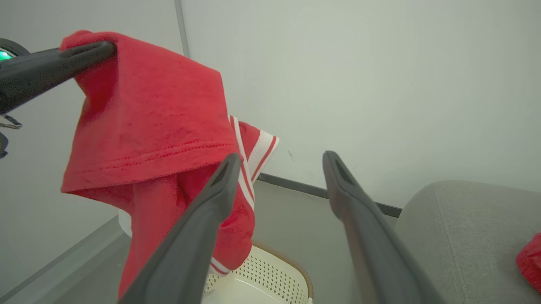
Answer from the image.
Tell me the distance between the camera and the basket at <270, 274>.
About 56.5 cm.
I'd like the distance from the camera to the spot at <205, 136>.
It's about 14.7 cm away.
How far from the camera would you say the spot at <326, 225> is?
It's 83.4 cm away.
